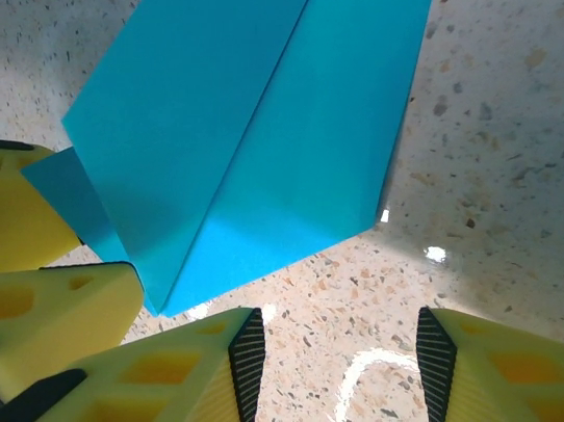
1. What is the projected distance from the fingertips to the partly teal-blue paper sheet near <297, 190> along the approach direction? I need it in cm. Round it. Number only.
4
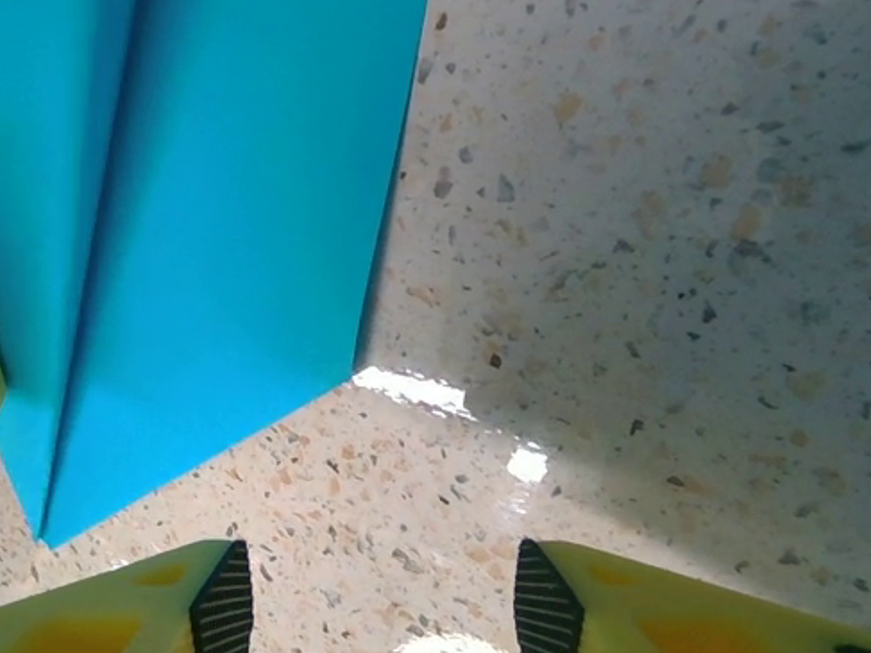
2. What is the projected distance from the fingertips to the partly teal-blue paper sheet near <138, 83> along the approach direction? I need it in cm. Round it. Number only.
7
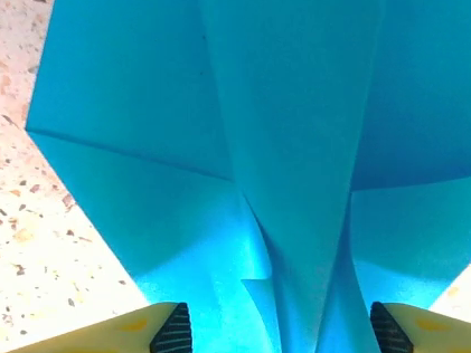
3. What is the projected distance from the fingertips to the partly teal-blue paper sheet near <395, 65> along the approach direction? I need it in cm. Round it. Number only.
3
